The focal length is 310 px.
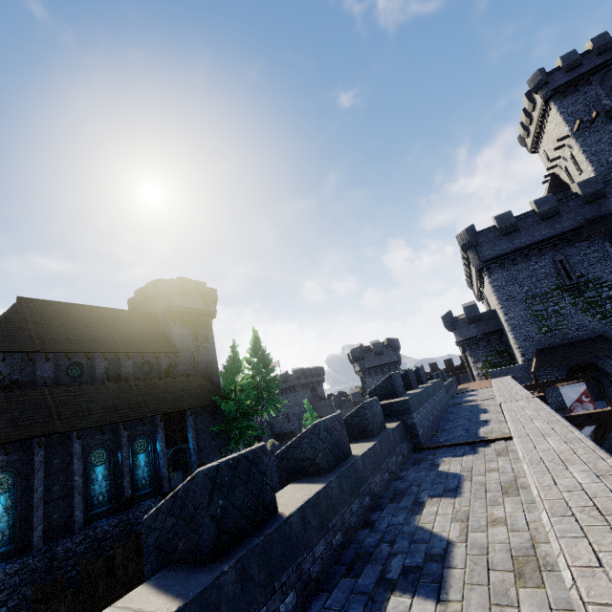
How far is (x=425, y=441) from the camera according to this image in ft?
35.5

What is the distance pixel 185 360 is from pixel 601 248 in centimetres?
3892

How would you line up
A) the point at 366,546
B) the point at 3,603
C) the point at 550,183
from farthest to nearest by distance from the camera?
the point at 550,183 > the point at 3,603 > the point at 366,546

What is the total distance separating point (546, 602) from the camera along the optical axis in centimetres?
318

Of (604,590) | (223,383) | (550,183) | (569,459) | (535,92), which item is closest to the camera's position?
(604,590)

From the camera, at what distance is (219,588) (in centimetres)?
312

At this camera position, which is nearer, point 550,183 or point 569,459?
point 569,459

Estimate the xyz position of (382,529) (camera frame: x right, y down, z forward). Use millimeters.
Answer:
(1396, 4050, 5551)

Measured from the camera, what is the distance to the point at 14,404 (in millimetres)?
18922

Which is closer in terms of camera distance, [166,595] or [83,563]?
[166,595]

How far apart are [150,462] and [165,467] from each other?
1225 millimetres

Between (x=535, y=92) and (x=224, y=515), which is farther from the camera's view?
(x=535, y=92)

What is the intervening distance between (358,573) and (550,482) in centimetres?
293

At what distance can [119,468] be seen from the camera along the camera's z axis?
21766 mm

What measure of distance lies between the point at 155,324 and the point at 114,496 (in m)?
17.3

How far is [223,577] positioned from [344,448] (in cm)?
412

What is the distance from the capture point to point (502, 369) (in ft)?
85.7

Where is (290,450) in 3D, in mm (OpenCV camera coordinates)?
(-333, 3053, 6449)

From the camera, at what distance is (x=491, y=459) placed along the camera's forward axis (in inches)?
307

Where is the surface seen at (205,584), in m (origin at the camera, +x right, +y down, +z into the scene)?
(-1.00, 2.76, 3.03)

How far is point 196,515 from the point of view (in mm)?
3596

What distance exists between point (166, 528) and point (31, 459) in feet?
69.6

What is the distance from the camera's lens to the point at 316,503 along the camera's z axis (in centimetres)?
492
